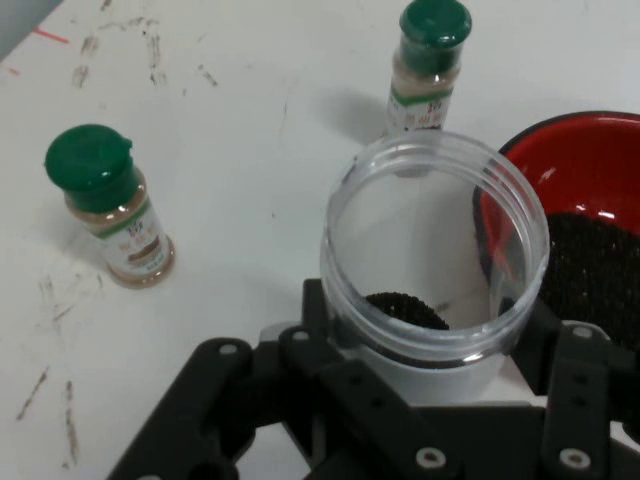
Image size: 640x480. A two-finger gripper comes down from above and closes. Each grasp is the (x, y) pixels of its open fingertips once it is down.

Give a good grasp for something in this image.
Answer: [[47, 220], [165, 164]]

